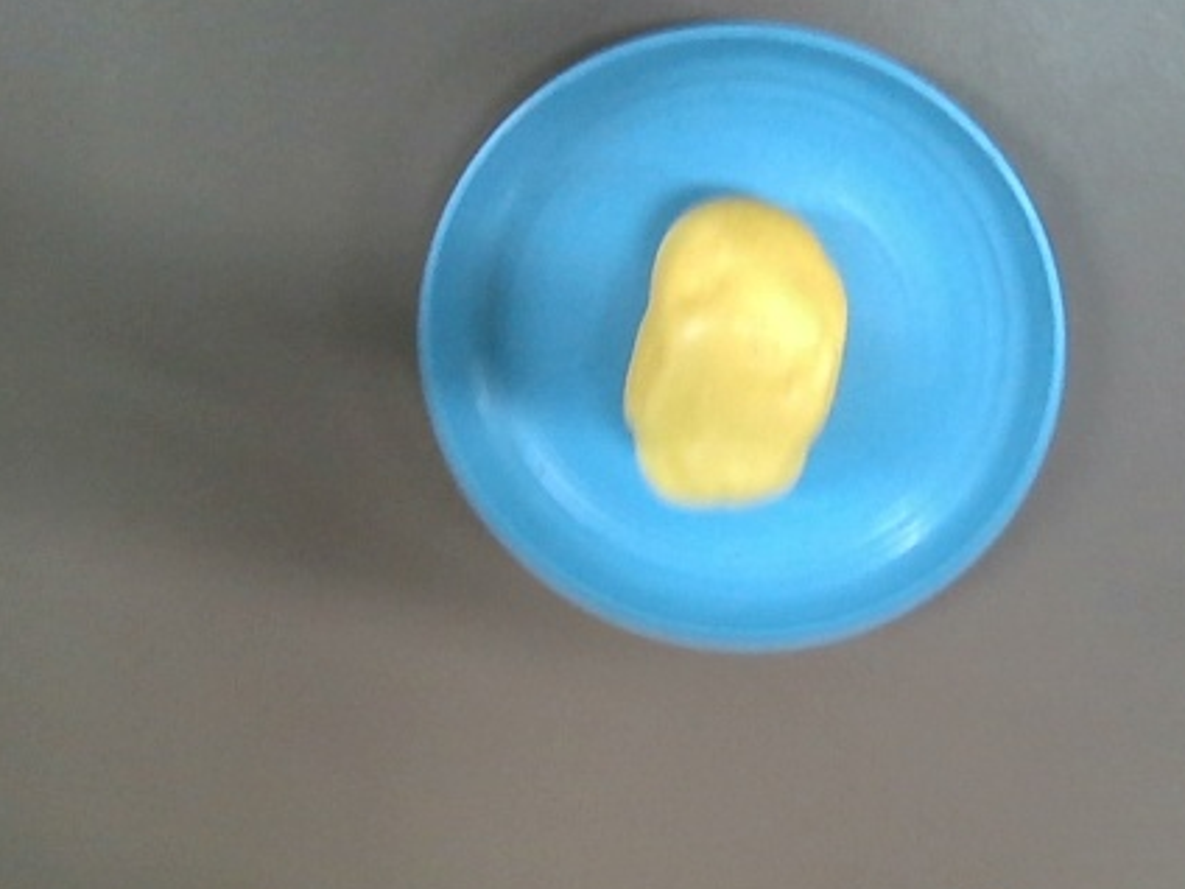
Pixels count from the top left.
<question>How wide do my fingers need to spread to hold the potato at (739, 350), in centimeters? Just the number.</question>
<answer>5.6</answer>
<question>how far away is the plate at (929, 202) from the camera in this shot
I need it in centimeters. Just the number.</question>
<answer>31.1</answer>
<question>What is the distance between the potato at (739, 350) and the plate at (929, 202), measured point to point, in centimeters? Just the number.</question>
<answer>7.4</answer>
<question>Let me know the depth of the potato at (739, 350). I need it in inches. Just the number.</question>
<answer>11.5</answer>
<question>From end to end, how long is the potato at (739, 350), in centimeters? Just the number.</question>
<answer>8.7</answer>
